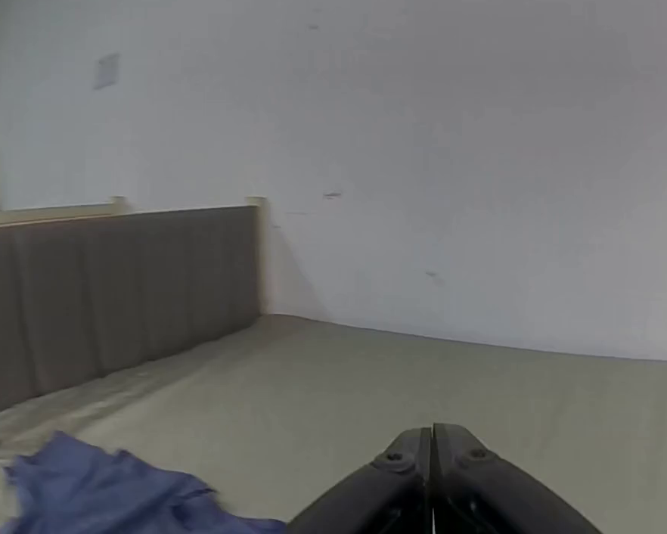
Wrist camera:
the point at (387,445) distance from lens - 677 millimeters
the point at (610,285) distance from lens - 936 millimeters
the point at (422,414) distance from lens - 768 millimeters
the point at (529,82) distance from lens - 962 millimeters
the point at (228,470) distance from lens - 617 millimeters
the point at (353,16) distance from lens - 1194 millimeters
